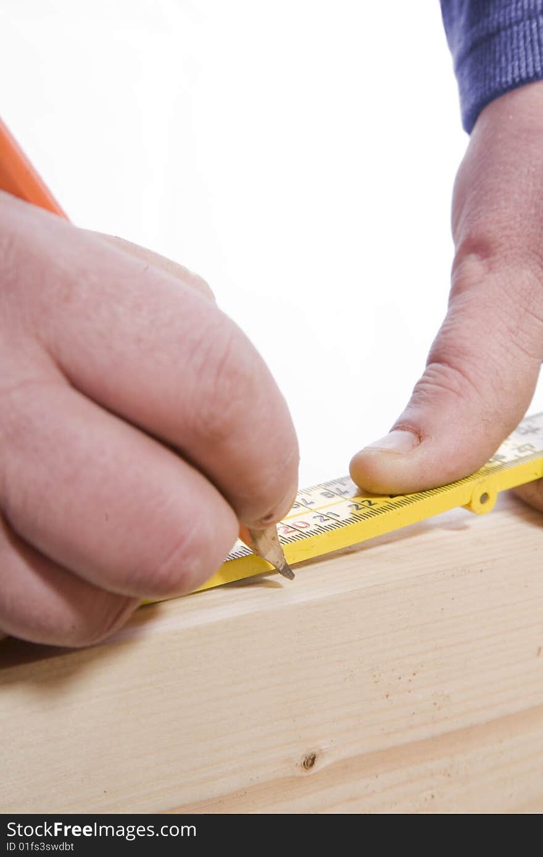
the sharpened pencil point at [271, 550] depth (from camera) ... 0.272m
